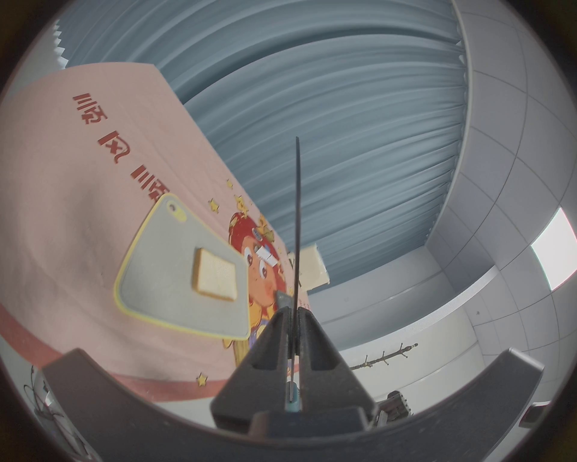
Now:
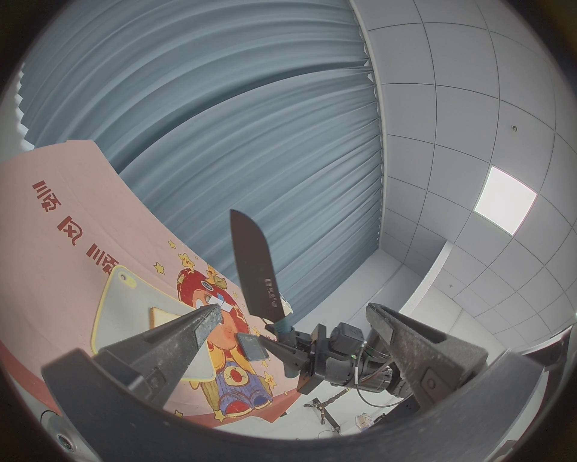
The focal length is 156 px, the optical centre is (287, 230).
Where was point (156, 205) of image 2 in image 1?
[215, 145]
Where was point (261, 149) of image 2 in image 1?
[336, 104]
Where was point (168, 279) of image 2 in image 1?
[221, 220]
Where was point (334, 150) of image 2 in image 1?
[413, 125]
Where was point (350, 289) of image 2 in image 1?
[382, 276]
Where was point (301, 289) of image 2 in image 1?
[336, 261]
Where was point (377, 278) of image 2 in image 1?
[412, 274]
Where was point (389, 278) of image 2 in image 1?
[424, 279]
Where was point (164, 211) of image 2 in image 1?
[221, 152]
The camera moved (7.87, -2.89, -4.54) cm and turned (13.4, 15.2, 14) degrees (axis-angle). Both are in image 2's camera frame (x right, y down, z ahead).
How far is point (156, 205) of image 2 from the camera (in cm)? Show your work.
Same point in image 1: (215, 145)
Lens distortion: too large to triangulate
Depth: about 83.0 cm
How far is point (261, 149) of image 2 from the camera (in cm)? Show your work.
Same point in image 1: (336, 104)
Lens distortion: too large to triangulate
Depth: about 103.3 cm
